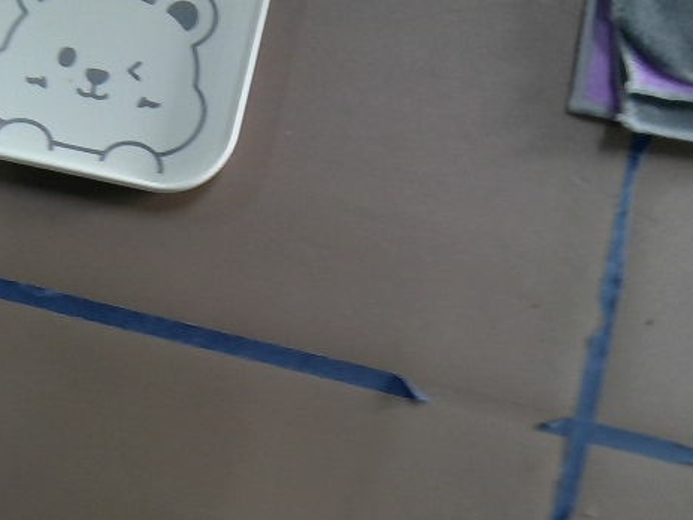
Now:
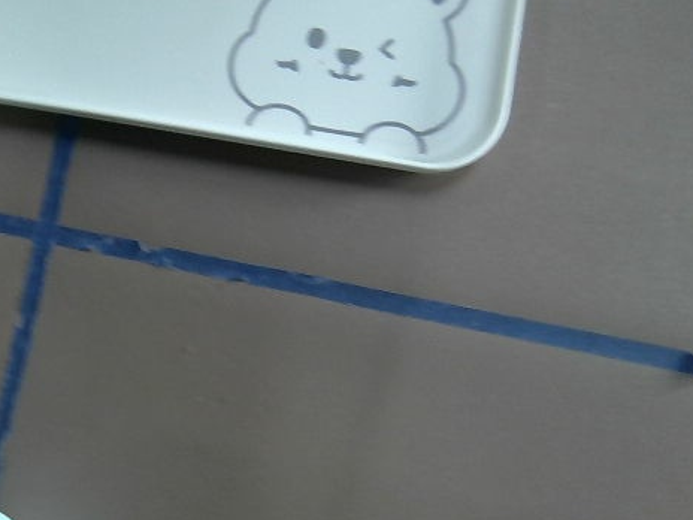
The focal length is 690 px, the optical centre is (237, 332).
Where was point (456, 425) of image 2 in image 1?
[174, 442]
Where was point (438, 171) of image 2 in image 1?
[171, 190]
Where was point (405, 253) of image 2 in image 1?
[137, 270]
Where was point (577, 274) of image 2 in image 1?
[301, 297]
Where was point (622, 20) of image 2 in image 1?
[359, 56]
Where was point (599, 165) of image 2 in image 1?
[329, 193]
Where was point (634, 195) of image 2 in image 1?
[359, 223]
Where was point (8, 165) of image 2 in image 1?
out of view
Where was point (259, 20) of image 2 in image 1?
[11, 36]
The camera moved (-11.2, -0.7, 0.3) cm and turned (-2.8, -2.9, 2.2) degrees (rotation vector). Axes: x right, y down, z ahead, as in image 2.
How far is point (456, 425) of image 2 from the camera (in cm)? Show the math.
Match in image 1: (174, 442)
Lens distortion: small
Corrected for the turn = (174, 442) rotated by (2.8, 2.9, -2.2) degrees = (213, 409)
Disparity in x = 213 - 456 = -243 px
Pixels from centre = 213 - 237 = -24 px
Depth = (focal length * move right - pixels from centre * move ahead) / disparity = (690 * (-11.2) - (-24) * 0.3) / (-243) = (-7728 - (-7.2)) / (-243) = -7720.8 / (-243) = 31.8 cm
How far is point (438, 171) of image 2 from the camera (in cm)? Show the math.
Match in image 1: (171, 190)
Lens distortion: small
Corrected for the turn = (171, 190) rotated by (2.8, 2.9, -2.2) degrees = (199, 157)
Disparity in x = 199 - 438 = -239 px
Pixels from centre = 199 - 237 = -38 px
Depth = (focal length * move right - pixels from centre * move ahead) / disparity = (690 * (-11.2) - (-38) * 0.3) / (-239) = (-7728 - (-11.4)) / (-239) = -7716.6 / (-239) = 32.3 cm
